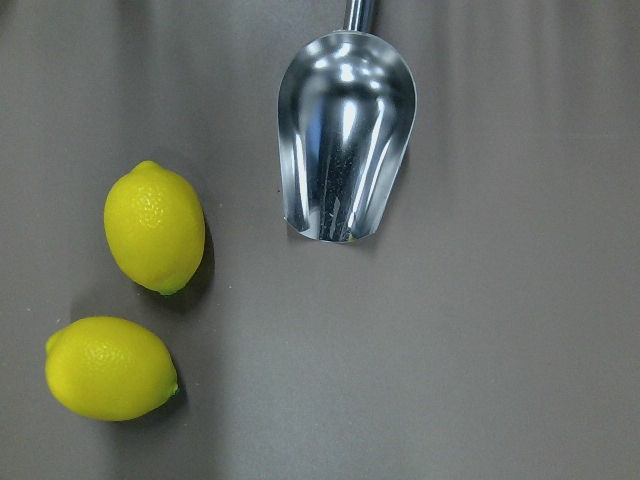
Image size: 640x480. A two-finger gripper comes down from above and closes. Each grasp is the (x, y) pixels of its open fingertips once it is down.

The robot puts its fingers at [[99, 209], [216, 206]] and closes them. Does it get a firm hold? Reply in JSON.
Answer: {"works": true}

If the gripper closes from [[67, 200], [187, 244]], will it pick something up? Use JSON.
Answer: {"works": false, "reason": "finger_hits_object"}

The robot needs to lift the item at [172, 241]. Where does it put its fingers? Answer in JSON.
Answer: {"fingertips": [[99, 226], [217, 227]]}

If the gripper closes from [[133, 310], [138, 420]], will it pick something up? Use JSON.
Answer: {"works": true}

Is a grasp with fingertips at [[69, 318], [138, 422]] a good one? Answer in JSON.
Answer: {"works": true}

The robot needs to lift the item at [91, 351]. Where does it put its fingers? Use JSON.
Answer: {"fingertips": [[91, 306], [138, 421]]}

